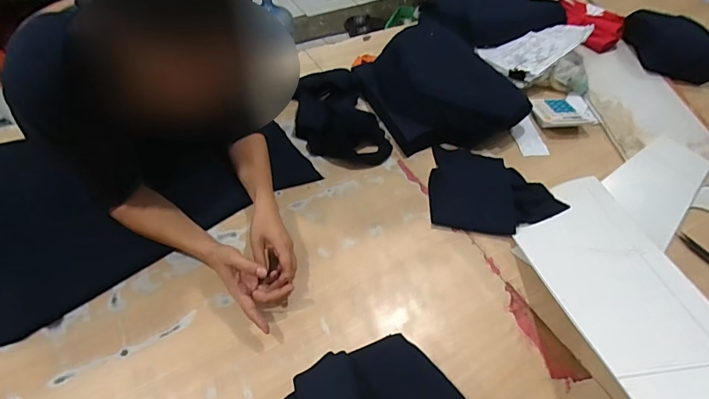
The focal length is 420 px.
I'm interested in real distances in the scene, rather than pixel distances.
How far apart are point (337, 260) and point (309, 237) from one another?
7.4 centimetres

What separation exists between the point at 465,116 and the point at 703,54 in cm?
85.5

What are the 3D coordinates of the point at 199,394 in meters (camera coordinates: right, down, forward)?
(-0.232, 0.292, 0.622)

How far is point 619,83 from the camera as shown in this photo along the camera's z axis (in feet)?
4.099

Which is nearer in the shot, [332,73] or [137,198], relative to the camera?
[137,198]

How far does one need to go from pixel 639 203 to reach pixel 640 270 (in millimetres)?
348

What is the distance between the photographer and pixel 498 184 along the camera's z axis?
92.4cm

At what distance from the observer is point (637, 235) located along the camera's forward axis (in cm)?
72.4

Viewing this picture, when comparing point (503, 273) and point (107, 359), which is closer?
point (107, 359)

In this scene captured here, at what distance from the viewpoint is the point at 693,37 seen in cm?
127.8

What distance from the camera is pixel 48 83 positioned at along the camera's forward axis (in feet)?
2.079

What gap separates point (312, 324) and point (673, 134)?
3.586ft

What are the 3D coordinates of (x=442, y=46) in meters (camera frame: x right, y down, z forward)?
(0.235, -0.409, 1.109)

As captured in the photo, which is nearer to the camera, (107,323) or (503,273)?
(107,323)

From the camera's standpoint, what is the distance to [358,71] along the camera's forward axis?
108.1 centimetres

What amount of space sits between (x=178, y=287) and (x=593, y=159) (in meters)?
0.961

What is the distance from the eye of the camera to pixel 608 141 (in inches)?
41.31

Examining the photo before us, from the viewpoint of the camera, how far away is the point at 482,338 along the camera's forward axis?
2.264ft

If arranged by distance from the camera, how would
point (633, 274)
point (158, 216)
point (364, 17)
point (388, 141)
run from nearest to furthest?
point (633, 274) → point (158, 216) → point (388, 141) → point (364, 17)

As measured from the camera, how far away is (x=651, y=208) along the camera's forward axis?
3.009ft

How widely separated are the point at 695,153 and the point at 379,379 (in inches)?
39.82

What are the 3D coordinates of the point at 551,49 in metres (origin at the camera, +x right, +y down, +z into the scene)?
(0.555, -0.421, 1.169)

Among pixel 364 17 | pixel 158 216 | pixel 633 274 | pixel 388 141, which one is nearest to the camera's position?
pixel 633 274
